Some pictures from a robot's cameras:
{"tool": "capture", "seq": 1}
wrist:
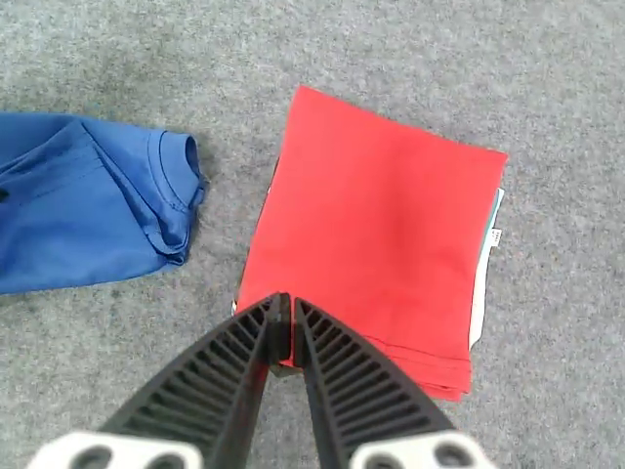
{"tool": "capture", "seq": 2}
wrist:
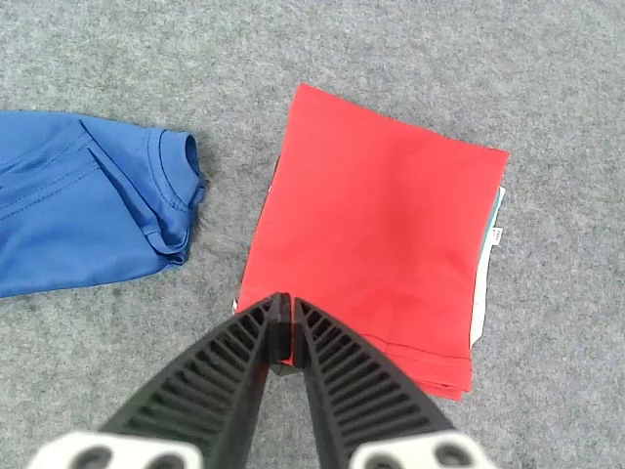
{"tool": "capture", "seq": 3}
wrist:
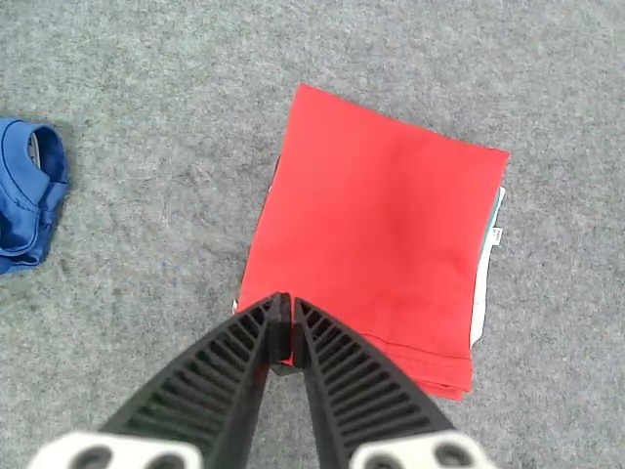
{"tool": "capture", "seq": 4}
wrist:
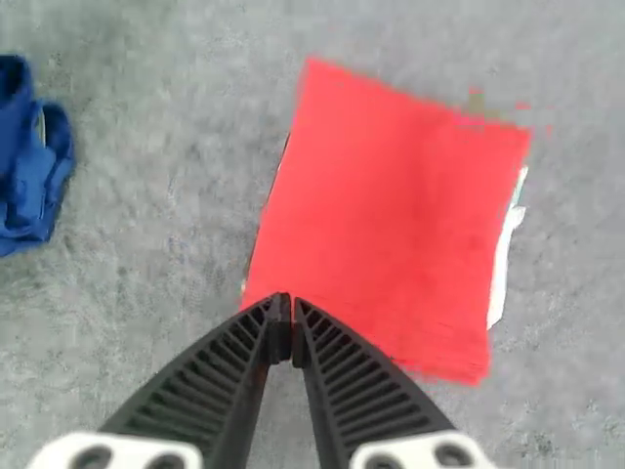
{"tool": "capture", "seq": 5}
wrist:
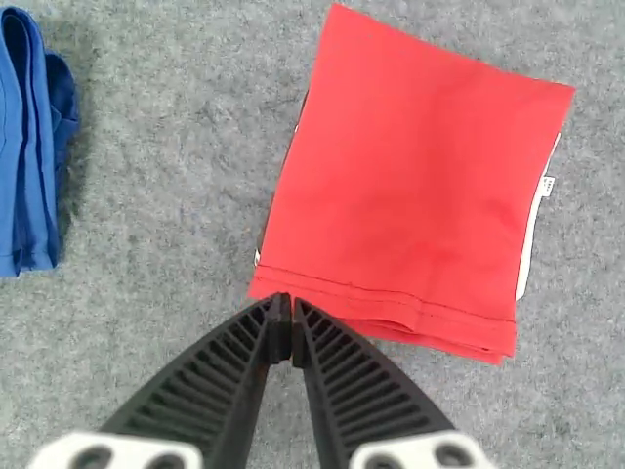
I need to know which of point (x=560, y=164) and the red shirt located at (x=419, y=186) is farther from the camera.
Point (x=560, y=164)

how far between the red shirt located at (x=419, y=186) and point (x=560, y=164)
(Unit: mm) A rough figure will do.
164 millimetres

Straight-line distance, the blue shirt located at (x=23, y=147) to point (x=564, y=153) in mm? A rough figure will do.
372 millimetres

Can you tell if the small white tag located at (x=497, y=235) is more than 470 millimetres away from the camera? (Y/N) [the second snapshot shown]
N

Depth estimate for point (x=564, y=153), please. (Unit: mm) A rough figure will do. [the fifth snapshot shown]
348 millimetres

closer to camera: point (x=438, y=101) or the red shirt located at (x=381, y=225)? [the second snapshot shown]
The red shirt located at (x=381, y=225)

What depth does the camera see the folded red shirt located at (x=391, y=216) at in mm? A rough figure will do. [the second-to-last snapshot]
268 millimetres

